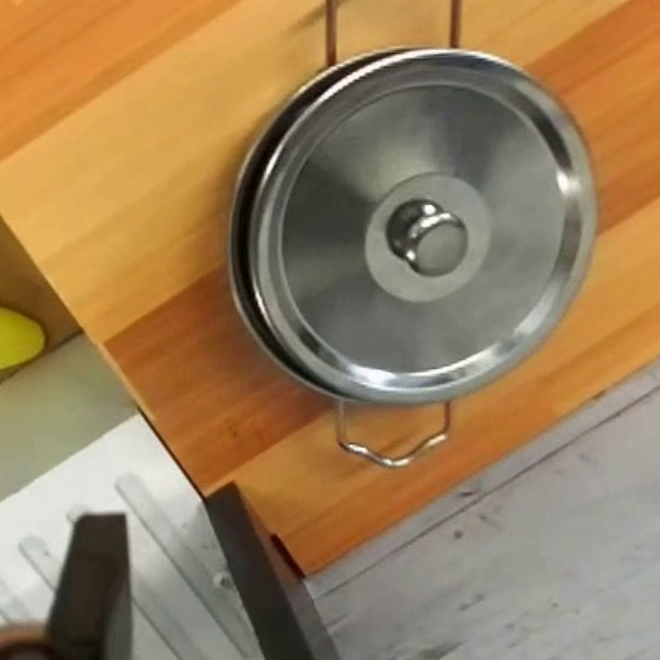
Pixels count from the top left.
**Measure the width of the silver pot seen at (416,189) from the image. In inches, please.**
3.8

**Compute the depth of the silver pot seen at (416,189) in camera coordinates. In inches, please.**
11.2

